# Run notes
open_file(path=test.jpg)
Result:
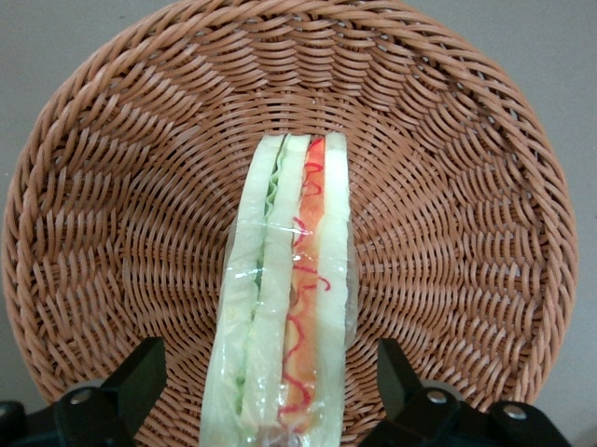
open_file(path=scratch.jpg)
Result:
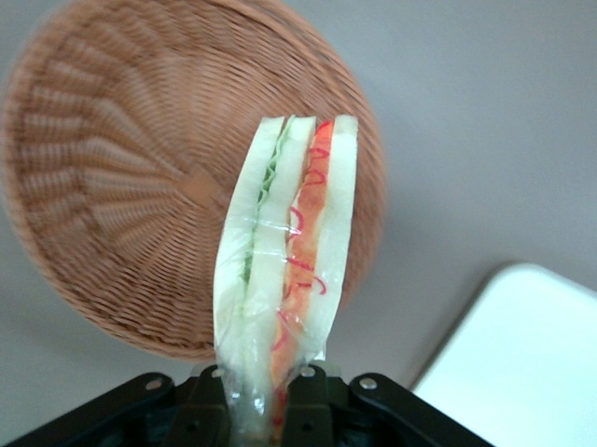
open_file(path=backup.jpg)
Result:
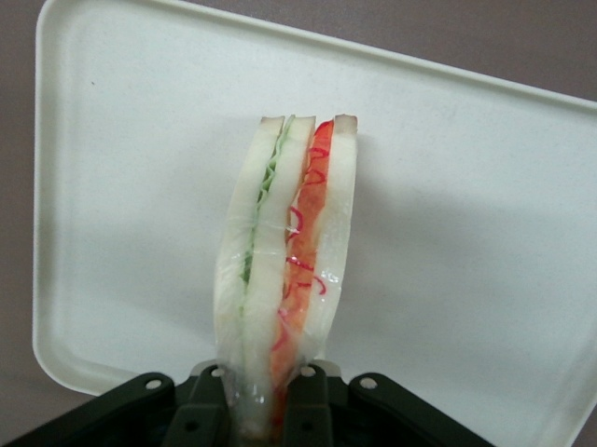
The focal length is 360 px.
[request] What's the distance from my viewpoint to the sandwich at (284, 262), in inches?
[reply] 5.5 inches
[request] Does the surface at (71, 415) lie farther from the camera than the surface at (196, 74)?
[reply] no
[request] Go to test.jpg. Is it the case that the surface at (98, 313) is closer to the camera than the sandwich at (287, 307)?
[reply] no
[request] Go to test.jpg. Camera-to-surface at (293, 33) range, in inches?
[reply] 6.8 inches
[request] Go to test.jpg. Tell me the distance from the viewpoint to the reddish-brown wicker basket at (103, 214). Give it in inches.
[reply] 8.3 inches
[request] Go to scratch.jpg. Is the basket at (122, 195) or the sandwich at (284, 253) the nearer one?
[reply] the sandwich
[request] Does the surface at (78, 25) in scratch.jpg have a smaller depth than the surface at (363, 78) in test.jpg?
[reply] no
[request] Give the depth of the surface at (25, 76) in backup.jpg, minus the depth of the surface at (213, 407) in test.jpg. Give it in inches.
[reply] 3.7 inches
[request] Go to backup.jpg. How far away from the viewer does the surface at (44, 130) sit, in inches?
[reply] 8.6 inches
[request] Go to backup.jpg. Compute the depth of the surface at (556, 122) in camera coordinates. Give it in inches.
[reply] 7.8 inches
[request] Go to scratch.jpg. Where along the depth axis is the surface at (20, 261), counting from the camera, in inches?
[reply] 14.0 inches
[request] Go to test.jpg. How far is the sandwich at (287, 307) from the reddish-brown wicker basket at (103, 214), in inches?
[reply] 5.5 inches
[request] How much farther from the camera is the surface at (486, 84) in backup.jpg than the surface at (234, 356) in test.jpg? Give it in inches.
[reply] 2.6 inches
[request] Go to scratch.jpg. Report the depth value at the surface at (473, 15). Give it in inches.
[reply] 10.7 inches
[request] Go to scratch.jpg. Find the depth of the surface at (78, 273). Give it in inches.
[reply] 12.3 inches
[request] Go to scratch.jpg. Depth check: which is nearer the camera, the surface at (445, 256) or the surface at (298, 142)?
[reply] the surface at (298, 142)
